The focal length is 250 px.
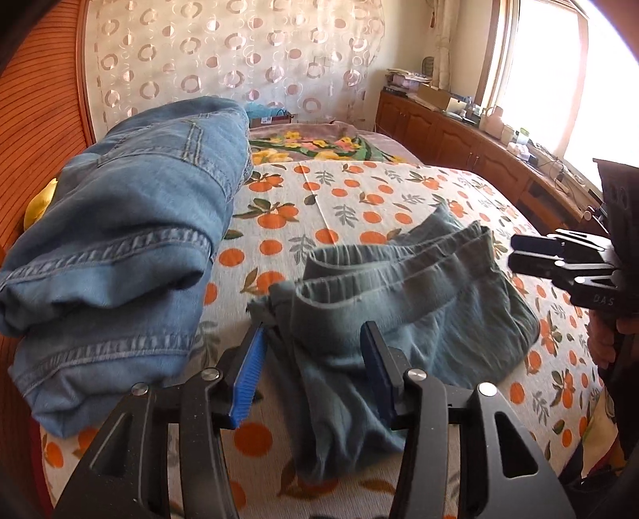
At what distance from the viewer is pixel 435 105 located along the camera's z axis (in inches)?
51.90

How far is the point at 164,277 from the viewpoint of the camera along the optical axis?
9.6 centimetres

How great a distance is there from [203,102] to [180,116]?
0.034m

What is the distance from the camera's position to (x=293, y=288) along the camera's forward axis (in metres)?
0.145

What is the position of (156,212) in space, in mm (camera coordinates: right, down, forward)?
(-74, -27, 98)

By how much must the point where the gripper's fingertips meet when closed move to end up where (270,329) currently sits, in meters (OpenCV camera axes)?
(-0.025, 0.001, 0.010)

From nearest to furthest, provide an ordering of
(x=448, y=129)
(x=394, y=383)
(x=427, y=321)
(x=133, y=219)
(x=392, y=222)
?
(x=394, y=383) < (x=133, y=219) < (x=427, y=321) < (x=392, y=222) < (x=448, y=129)

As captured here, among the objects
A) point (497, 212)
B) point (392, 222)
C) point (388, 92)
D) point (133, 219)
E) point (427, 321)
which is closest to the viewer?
point (133, 219)

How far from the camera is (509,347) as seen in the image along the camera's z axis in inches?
5.24

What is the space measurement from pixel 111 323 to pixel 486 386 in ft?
0.546

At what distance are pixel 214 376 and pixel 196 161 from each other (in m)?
0.118

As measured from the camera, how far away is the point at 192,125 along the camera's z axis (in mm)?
145

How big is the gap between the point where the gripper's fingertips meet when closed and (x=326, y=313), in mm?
20

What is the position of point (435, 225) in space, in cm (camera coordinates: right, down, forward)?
(11.2, -4.0, 20.6)

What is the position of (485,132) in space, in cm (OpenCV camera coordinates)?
(118.9, -94.3, 120.2)

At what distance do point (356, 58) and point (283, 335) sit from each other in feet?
7.081

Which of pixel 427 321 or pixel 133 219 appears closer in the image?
pixel 133 219

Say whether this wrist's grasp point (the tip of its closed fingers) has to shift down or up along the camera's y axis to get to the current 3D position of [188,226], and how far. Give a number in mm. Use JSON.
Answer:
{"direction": "up", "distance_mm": 56}

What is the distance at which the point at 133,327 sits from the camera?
10.0 centimetres

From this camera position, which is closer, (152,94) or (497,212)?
(497,212)

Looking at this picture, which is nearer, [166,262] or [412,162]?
[166,262]

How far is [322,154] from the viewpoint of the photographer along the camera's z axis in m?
0.955

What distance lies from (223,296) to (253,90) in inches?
74.75

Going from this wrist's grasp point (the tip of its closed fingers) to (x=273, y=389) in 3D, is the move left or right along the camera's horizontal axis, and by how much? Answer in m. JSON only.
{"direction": "left", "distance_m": 0.023}

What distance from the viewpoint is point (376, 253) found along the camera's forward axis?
6.56 inches

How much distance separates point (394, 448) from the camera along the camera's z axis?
99mm

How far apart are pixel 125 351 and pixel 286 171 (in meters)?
0.267
